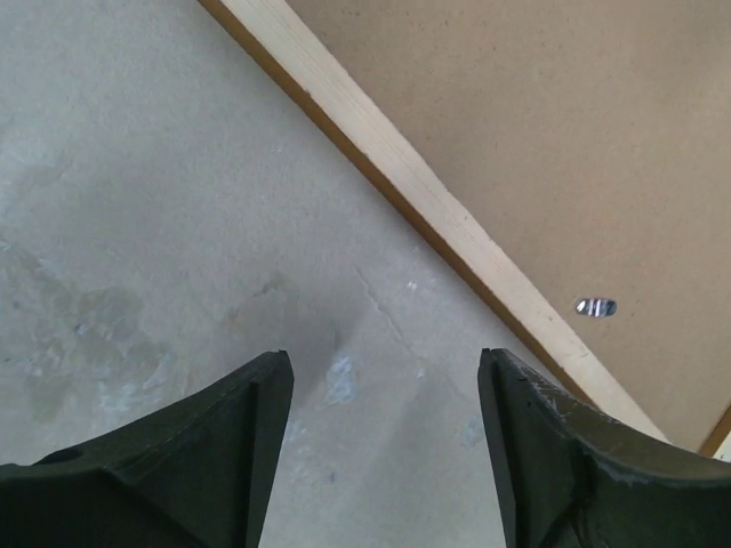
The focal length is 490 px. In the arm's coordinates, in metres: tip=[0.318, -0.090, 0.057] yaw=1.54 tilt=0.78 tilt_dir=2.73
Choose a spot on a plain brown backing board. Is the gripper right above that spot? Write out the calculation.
Plain brown backing board: pixel (706, 391)
Spot straight below the gripper: (351, 330)
Gap right in the image ≈ 0.194 m
Gap up in the image ≈ -0.048 m
Image right, in the arm's axes = (cos(yaw), sin(yaw)) = (cos(1.54), sin(1.54)) = (0.031, 1.000)
Image up, in the arm's axes = (-sin(yaw), cos(yaw)) = (-1.000, 0.031)
Move = gap right × image right + gap up × image up = 0.194 × (0.031, 1.000) + (-0.048) × (-1.000, 0.031) = (0.054, 0.193) m
Target = tip + move = (0.318, -0.090) + (0.054, 0.193) = (0.372, 0.103) m
Length of the move = √(0.054² + 0.193²) = 0.200 m
Lined up (within 0.02 m)? 0.200 ≥ 0.02, so no
